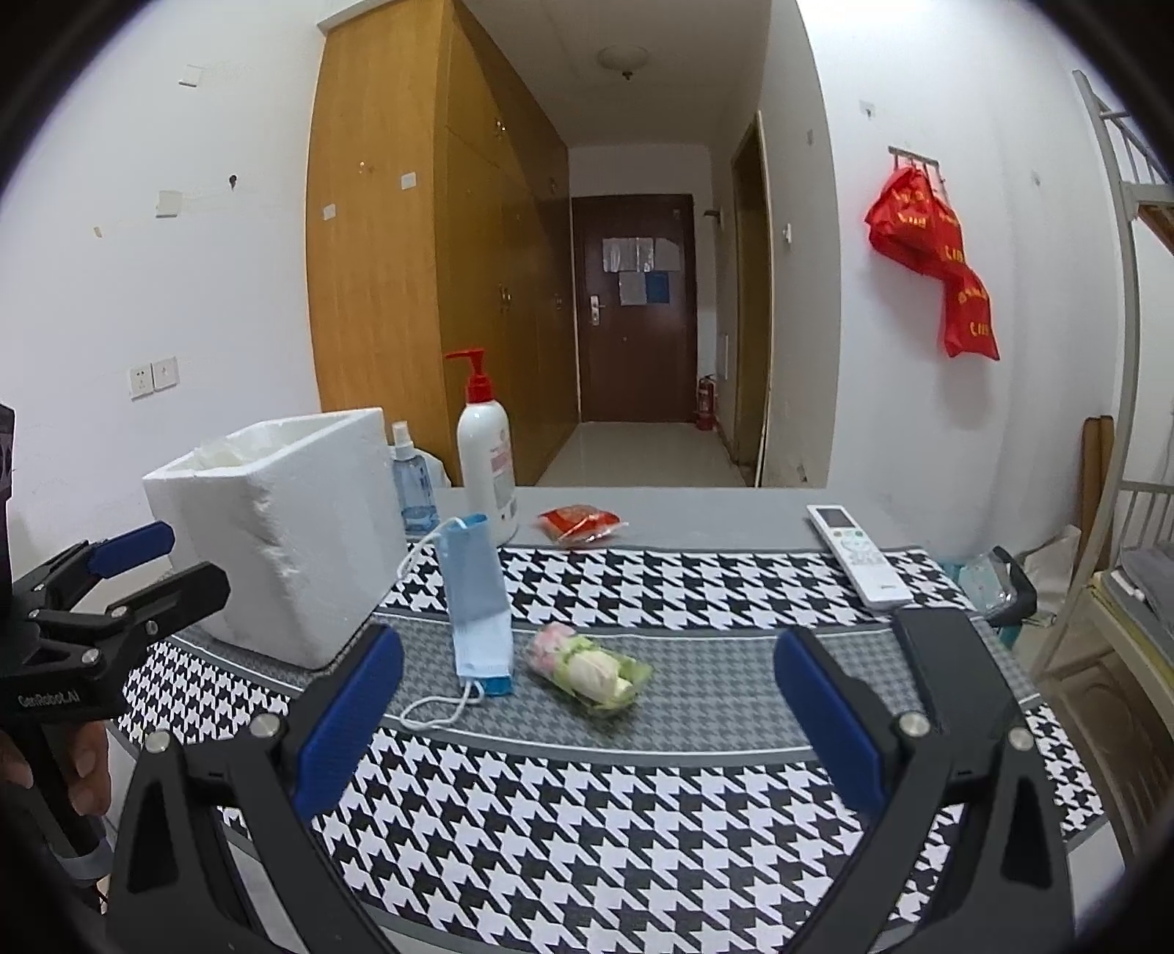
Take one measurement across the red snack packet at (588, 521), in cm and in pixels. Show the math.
Actual span ≈ 7.7 cm
Endpoints: (545, 532), (617, 515)
Apparent span = √((617 − 545)² + (532 − 515)²) = 74 px
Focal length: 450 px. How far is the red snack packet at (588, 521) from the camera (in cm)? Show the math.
Depth = focal length × actual span / apparent span = 450 × 7.7 / 74 = 46.8 cm
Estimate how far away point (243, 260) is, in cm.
99.9
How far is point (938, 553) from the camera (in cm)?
128.6
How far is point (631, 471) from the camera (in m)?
2.798
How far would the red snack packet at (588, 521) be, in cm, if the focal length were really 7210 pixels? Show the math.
Depth = focal length × actual span / apparent span = 7210 × 7.7 / 74 = 750.2 cm
